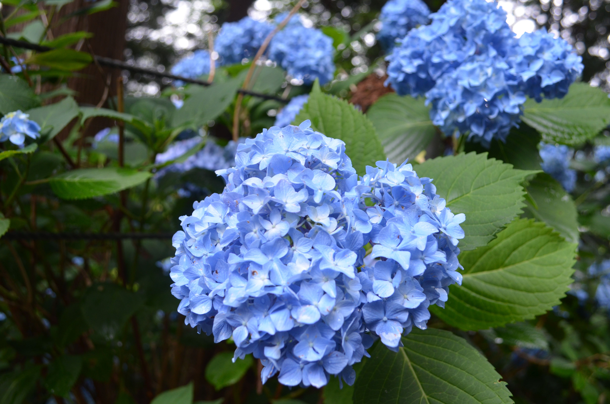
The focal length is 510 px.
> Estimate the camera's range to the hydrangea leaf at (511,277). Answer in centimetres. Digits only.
34.6
